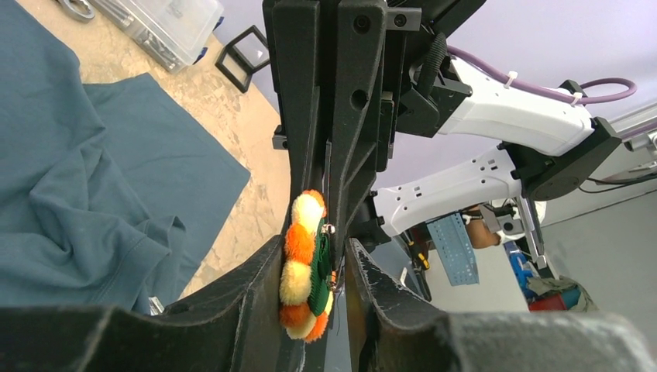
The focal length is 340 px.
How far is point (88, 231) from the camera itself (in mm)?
258

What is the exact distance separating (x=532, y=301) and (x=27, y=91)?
3.000 meters

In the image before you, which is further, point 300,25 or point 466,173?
point 466,173

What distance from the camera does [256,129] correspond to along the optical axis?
0.604 meters

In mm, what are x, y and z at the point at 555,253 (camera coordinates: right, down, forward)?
(1900, 566, 2829)

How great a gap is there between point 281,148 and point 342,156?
0.271ft

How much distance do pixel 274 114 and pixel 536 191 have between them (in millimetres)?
483

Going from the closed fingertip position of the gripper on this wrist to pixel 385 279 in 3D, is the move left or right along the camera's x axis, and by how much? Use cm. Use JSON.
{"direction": "right", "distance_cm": 2.2}

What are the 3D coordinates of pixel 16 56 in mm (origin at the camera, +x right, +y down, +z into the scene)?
(-290, -120, 304)

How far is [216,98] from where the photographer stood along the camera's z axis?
538 mm

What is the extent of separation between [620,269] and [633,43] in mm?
2614

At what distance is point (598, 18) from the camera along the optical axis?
22.39 inches

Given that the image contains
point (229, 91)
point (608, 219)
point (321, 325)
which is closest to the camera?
point (321, 325)

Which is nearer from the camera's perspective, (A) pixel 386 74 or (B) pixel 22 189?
(A) pixel 386 74

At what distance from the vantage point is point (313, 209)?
0.460 ft

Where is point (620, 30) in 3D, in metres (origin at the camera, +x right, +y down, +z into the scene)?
(0.502, -0.274, 0.578)

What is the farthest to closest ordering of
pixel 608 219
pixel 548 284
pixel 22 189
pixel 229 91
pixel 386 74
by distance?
1. pixel 608 219
2. pixel 548 284
3. pixel 229 91
4. pixel 22 189
5. pixel 386 74

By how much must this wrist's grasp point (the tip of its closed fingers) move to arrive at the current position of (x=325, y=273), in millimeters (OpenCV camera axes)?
(4, 14, 2)

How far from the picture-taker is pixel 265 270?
0.104 m

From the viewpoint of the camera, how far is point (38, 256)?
0.803 feet

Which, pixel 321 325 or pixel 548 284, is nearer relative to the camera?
pixel 321 325

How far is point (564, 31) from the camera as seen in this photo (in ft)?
1.926

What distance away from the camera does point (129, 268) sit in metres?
0.275

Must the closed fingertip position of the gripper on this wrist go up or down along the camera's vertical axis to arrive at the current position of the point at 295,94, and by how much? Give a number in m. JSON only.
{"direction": "up", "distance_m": 0.069}

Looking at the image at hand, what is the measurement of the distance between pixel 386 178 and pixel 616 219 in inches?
112.08

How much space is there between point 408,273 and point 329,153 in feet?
2.789

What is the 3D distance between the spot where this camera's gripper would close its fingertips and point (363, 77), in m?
0.080
